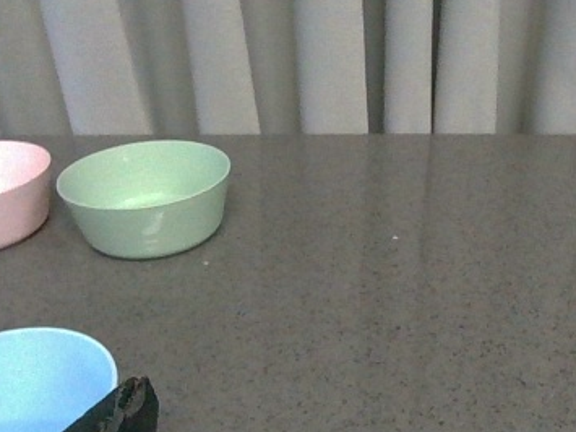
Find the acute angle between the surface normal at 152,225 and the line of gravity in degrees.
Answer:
73 degrees
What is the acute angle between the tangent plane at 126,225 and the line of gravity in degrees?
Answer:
15 degrees
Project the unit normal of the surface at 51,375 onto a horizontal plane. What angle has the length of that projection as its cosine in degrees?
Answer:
11 degrees
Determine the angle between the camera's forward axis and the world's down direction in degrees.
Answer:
63 degrees
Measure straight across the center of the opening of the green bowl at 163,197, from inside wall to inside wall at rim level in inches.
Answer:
4.5in
